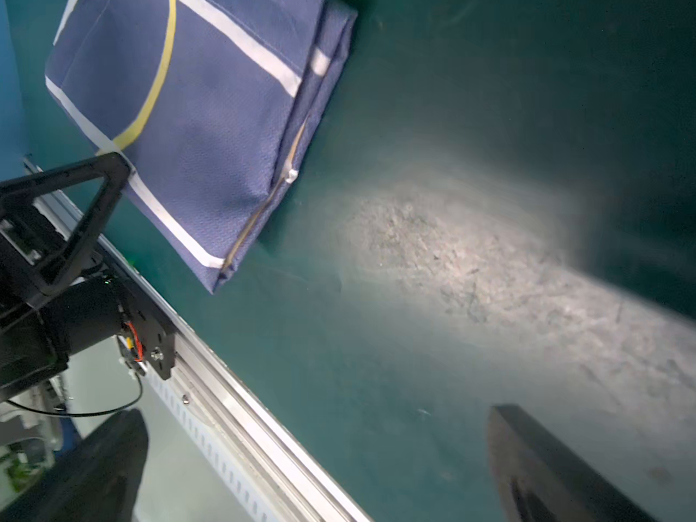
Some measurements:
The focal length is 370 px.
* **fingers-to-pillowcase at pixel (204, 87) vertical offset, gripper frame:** 7 centimetres up
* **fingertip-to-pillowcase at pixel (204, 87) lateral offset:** 6 centimetres to the left
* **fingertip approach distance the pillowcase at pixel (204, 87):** 15 centimetres
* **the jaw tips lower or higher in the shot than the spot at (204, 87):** lower
